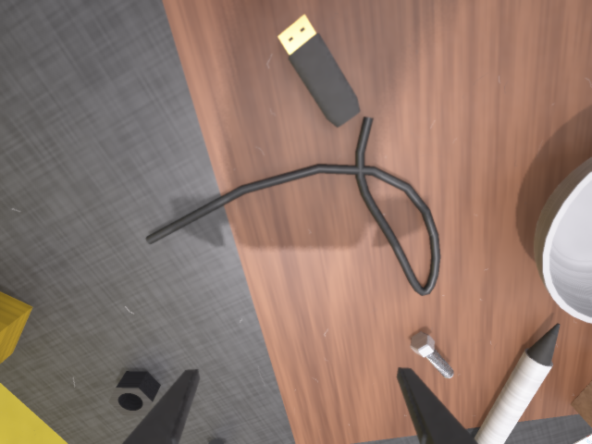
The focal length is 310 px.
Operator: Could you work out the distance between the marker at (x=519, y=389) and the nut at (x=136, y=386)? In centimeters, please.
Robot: Approximately 25.0 centimeters
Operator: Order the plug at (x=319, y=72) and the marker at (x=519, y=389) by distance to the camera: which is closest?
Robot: The plug
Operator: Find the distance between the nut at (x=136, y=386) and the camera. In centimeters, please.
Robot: Approximately 20.1 centimeters
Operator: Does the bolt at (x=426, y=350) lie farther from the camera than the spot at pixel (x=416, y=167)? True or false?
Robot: True
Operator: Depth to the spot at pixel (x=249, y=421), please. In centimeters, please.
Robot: Approximately 23.0 centimeters
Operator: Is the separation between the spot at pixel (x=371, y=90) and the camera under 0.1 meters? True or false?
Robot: False
